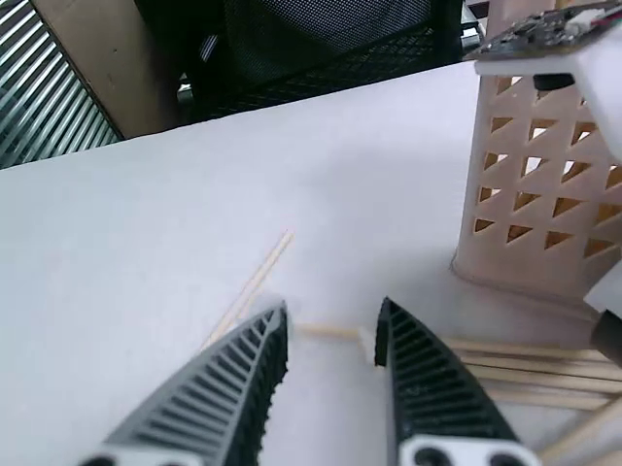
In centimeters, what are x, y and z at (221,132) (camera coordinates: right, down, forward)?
(-7.0, -8.3, 38.5)

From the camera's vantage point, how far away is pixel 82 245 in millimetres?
323

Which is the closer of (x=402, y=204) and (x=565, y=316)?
(x=565, y=316)

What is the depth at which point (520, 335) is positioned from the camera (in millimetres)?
209

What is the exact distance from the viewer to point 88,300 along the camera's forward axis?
0.930 ft

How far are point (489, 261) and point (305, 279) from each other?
0.325ft

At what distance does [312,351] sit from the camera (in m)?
0.225

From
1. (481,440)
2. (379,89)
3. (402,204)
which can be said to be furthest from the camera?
(379,89)

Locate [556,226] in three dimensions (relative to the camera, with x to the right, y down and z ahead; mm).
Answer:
(108, -1, 188)

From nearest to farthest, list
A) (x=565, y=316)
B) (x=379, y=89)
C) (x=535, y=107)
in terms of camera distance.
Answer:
(x=535, y=107), (x=565, y=316), (x=379, y=89)

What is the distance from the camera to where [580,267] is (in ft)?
0.636

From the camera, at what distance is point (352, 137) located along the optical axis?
1.099 ft

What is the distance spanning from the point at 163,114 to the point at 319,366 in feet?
2.429

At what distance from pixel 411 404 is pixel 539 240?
13.3 cm

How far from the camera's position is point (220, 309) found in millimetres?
257

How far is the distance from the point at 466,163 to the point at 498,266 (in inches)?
3.71

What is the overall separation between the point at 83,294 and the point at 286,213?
0.468 feet

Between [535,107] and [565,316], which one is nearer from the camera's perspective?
[535,107]

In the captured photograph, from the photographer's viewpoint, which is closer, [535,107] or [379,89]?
[535,107]

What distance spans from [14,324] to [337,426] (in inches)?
8.64

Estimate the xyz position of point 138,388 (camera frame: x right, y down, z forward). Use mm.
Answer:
(-86, 85, 235)

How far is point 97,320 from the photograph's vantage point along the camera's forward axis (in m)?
0.271

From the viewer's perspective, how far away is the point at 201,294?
26.7 cm
